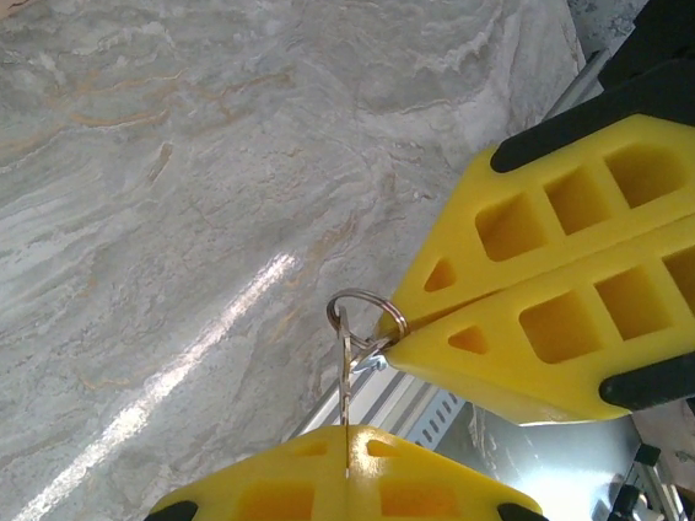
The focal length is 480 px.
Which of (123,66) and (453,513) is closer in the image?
(453,513)

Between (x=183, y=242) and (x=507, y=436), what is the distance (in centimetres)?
39.1

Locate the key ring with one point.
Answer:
[359, 296]

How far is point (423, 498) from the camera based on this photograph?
0.071 m

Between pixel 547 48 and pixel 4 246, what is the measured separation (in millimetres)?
505

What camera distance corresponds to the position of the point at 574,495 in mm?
595

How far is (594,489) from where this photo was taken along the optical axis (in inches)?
24.75

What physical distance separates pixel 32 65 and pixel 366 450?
0.836 ft

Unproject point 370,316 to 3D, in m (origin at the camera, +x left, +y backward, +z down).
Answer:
(-0.018, -0.375, 0.044)

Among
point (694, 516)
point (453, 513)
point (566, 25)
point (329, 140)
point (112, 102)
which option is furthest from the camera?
point (694, 516)

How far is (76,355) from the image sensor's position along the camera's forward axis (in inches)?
9.85

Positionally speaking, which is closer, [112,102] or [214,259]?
[112,102]

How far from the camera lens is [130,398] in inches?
10.57

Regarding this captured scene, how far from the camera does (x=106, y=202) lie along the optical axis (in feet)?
0.839

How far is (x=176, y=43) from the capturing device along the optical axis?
274 millimetres

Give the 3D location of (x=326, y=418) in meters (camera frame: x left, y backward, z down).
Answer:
(0.016, -0.355, 0.117)

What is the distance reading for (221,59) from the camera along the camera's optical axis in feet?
0.954

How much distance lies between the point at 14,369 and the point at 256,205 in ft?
0.527
